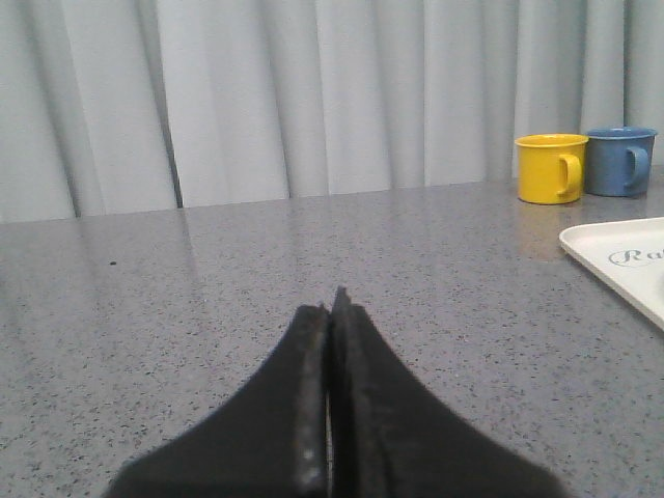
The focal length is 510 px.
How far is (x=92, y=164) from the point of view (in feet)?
2.361

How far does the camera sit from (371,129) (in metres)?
0.690

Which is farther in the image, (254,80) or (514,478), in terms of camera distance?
(254,80)

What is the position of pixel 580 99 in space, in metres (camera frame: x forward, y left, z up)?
(0.689, -0.332, 0.170)

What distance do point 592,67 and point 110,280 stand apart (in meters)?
0.631

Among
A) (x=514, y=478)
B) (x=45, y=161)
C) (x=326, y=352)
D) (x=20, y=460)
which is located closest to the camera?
(x=514, y=478)

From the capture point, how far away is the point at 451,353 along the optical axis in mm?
308

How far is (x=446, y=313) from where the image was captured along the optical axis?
1.162ft

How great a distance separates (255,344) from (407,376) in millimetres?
272

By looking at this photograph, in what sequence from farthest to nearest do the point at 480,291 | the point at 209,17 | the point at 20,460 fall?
the point at 209,17 > the point at 480,291 > the point at 20,460

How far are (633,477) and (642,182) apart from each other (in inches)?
17.24

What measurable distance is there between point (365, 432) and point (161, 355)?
302 millimetres

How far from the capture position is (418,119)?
69.2 centimetres

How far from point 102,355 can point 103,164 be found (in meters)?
0.429

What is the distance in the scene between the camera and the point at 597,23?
2.128 ft

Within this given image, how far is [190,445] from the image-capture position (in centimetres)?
6.0

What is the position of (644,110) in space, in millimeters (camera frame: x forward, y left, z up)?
(688, -418, 155)

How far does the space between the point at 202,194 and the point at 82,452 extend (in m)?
0.496

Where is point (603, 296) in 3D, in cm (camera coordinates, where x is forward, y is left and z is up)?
(35.6, -18.8, -4.9)

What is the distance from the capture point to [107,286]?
0.469m

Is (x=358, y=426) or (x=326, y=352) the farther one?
(x=326, y=352)

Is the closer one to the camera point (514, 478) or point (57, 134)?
point (514, 478)

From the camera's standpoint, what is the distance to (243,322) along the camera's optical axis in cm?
37.4
